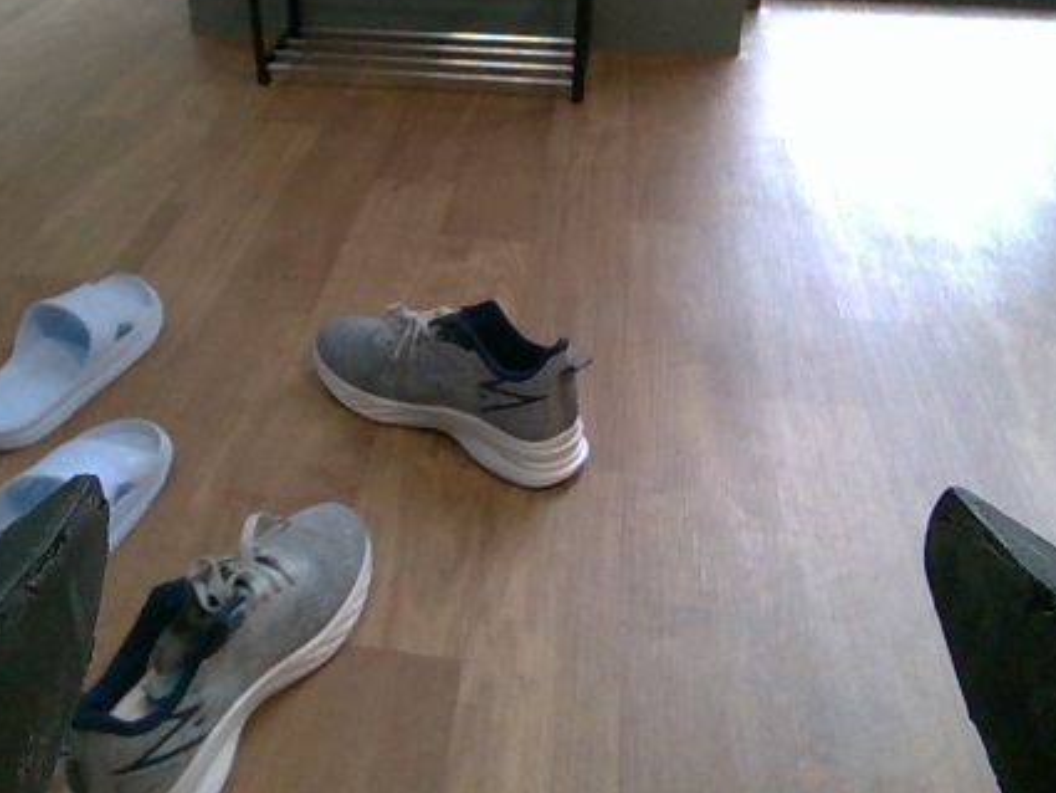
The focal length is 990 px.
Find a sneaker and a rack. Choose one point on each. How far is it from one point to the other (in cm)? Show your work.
Sneaker: pixel (224, 637), depth ≈ 60.0 cm
Rack: pixel (518, 55), depth ≈ 169.1 cm
Offset in the image plane ≈ 66.6 cm
Depth offset = 169.1 − 60.0 = 109.1 cm
Straight-line distance = √(offset in the image plane² + depth offset²) = √(66.6² + 109.1²) = 127.8 cm
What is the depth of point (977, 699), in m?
0.09
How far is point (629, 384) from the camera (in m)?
0.93
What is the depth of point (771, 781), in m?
0.60
